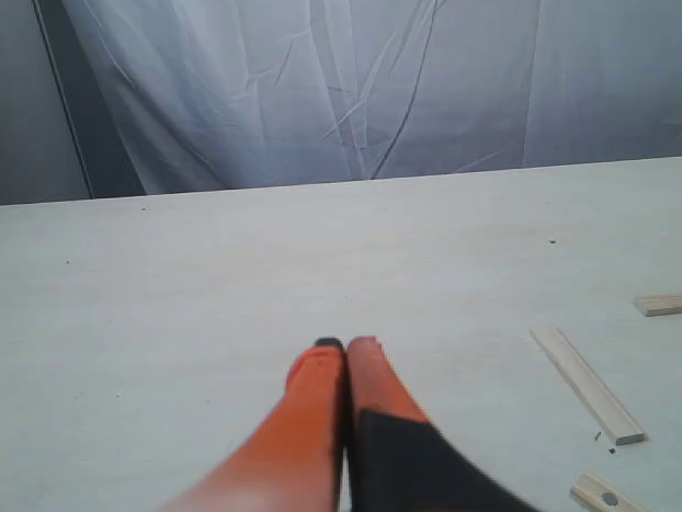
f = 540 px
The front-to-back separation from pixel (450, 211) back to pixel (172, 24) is 13.8 centimetres.
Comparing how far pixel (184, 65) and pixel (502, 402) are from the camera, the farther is pixel (184, 65).
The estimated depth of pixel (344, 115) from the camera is 80.1 centimetres.
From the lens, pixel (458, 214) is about 60.6 centimetres away.
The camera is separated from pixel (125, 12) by 74.8 centimetres.
